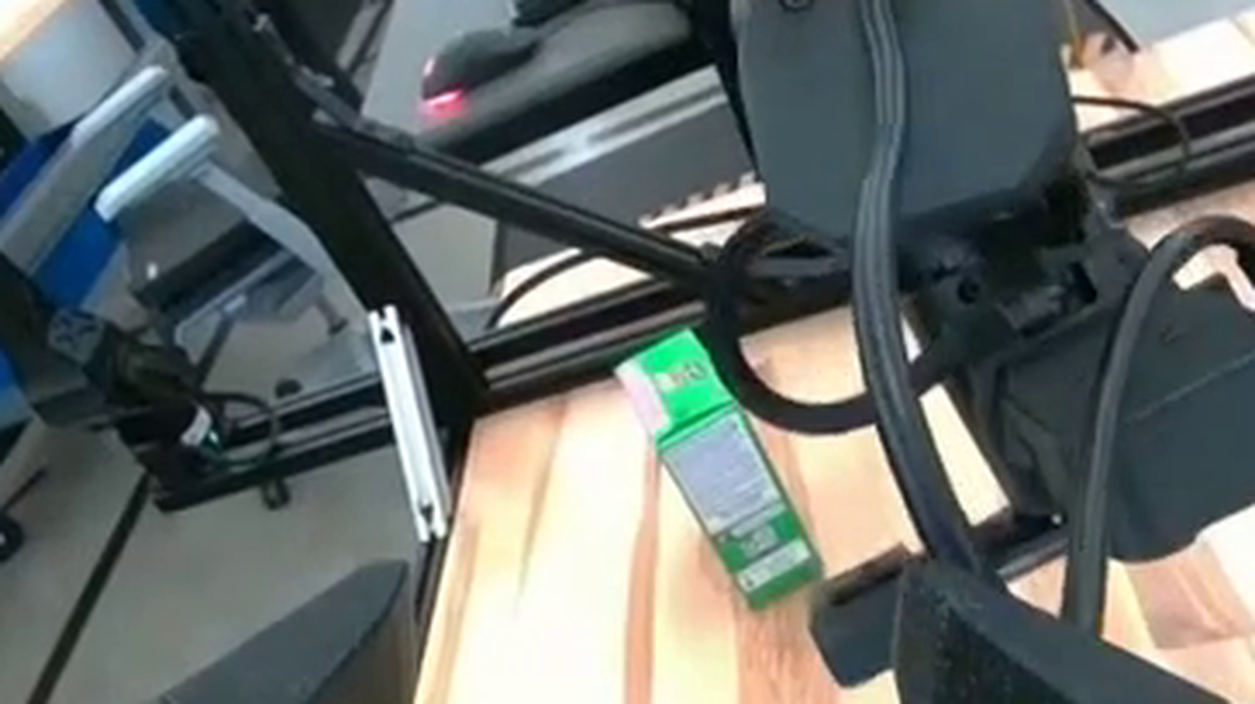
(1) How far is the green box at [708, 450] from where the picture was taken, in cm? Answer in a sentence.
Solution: Measured from the camera, the green box at [708, 450] is 50.1 centimeters away.
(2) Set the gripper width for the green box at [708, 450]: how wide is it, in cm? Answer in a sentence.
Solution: The estimated width of the green box at [708, 450] is 4.1 centimeters.
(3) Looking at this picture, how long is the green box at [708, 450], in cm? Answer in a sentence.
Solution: The real-world length of the green box at [708, 450] comes to approximately 13.8 centimeters.
